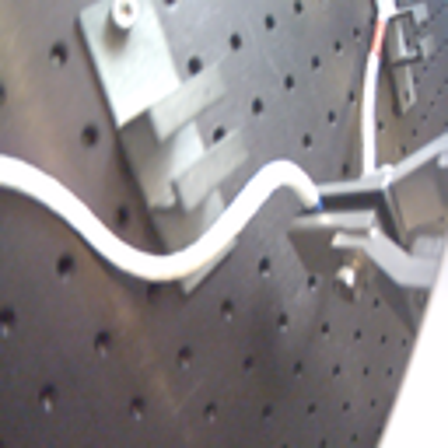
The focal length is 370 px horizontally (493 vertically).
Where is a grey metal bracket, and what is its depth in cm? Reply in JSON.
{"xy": [155, 113], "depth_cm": 10.3}
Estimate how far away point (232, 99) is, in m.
0.154
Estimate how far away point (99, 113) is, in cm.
12.0
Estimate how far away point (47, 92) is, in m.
0.109
